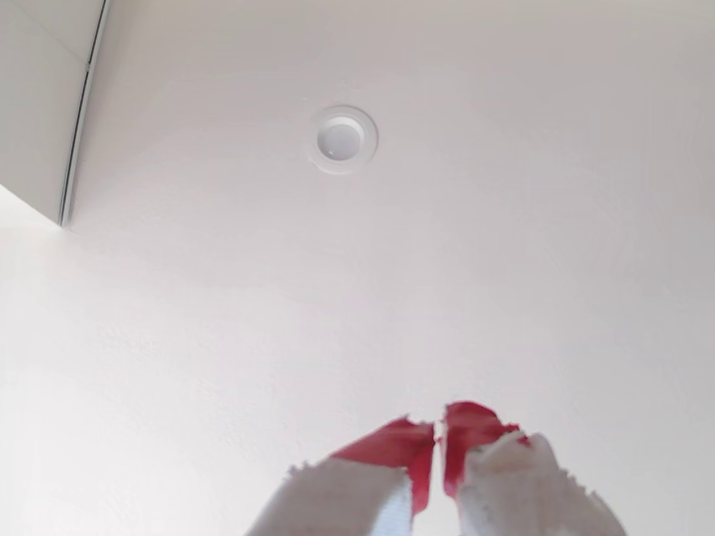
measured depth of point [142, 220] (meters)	0.570
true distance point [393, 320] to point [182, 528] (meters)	0.208
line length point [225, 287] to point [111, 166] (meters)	0.135
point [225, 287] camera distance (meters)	0.554
